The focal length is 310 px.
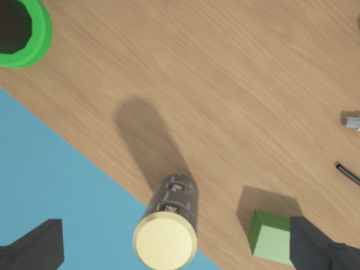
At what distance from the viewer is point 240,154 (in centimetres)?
36.9

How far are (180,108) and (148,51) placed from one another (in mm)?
75

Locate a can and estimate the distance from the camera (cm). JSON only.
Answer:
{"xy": [168, 225], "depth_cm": 24.6}

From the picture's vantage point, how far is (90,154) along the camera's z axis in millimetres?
383

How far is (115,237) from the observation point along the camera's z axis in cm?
141.0

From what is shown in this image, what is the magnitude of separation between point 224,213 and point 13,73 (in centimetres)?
30.6

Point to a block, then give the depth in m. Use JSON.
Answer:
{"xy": [270, 237], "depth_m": 0.331}

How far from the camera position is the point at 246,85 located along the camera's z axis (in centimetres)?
35.9

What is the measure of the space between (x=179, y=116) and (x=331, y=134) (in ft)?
0.59

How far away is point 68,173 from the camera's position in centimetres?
138.9

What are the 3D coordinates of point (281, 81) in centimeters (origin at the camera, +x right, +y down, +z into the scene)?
(11.8, -6.2, 35.6)

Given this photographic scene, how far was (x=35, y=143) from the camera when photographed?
4.538 ft

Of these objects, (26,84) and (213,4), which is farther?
(26,84)

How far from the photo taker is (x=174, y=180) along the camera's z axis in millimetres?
344

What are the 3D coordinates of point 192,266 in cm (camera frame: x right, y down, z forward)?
(5.9, 59.8, 140.0)

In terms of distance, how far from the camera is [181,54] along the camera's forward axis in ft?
1.18

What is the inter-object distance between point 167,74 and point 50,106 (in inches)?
5.79
